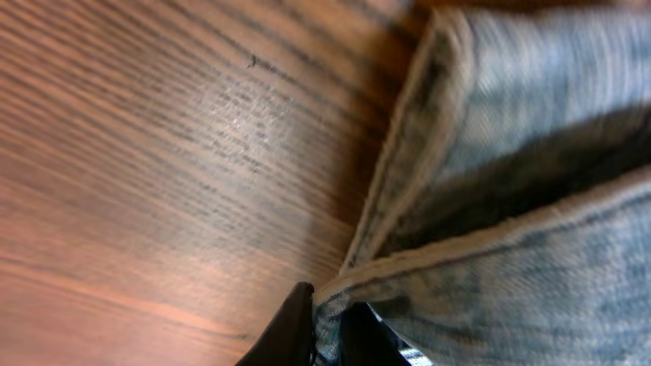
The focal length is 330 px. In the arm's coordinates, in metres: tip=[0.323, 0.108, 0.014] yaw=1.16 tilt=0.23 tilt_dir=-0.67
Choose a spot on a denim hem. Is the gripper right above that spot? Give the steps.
Denim hem: pixel (478, 239)
Spot straight below the gripper: (328, 237)
Gap right in the image ≈ 0.044 m
Gap up in the image ≈ 0.015 m
Image right, in the arm's axes = (cos(yaw), sin(yaw)) = (cos(1.16), sin(1.16)) = (0.399, 0.917)
Image up, in the arm's axes = (-sin(yaw), cos(yaw)) = (-0.917, 0.399)
Move = gap right × image right + gap up × image up = 0.044 × (0.399, 0.917) + 0.015 × (-0.917, 0.399) = (0.004, 0.046) m
Target = tip + move = (0.323, 0.108) + (0.004, 0.046) = (0.327, 0.154) m
Distance to move = √(0.004² + 0.046²) = 0.046 m
Lined up (within 0.02 m)? 0.046 ≥ 0.02, so no
